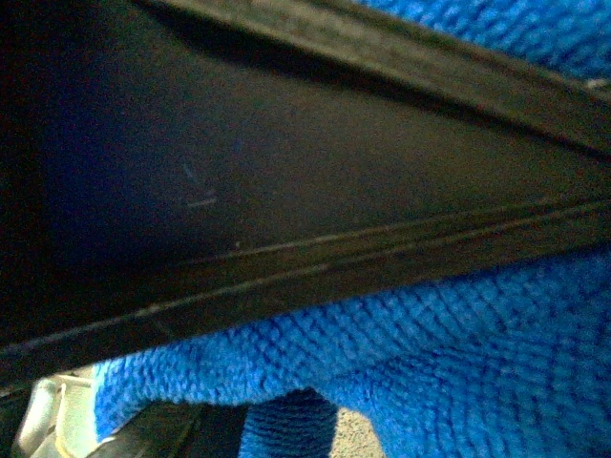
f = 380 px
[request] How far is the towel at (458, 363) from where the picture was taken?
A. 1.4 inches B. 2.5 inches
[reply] B
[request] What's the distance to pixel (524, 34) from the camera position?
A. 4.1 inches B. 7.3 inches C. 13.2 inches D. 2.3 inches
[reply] D
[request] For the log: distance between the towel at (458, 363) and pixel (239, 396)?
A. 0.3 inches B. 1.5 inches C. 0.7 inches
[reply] B
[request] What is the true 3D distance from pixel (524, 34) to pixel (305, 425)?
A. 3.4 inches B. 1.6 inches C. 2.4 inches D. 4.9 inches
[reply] A
